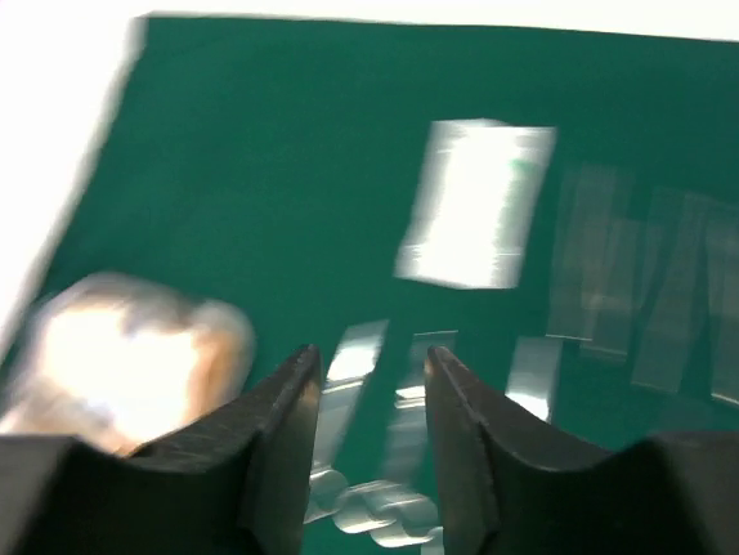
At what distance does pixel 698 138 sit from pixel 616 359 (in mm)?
169

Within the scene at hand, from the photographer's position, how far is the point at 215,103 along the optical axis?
46.0 cm

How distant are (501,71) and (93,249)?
1.232 ft

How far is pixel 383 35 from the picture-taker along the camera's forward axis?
17.32 inches

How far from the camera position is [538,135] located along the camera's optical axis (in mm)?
378

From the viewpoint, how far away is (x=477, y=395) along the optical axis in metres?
0.10

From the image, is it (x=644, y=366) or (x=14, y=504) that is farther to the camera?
(x=644, y=366)

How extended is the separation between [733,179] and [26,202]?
595 mm

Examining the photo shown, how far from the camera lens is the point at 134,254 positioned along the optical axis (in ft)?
1.42

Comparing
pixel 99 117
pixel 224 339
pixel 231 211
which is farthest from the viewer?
pixel 99 117

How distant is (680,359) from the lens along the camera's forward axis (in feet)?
1.02

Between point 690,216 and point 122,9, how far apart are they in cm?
56.8

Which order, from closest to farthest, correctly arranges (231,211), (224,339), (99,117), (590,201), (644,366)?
1. (644,366)
2. (590,201)
3. (224,339)
4. (231,211)
5. (99,117)

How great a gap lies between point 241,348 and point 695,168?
0.35 meters

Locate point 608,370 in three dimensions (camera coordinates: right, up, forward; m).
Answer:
(0.152, -0.059, 0.319)

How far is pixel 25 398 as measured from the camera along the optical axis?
1.321 ft

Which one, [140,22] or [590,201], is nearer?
[590,201]

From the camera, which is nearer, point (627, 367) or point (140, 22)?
point (627, 367)

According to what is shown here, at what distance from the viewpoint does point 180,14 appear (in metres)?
0.51

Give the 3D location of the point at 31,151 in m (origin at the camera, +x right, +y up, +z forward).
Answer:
(-0.338, 0.126, 0.507)

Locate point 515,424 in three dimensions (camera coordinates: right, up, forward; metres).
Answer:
(0.025, -0.025, 0.085)

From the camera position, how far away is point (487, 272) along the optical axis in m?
0.36

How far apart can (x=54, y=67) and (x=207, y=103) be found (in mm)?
209
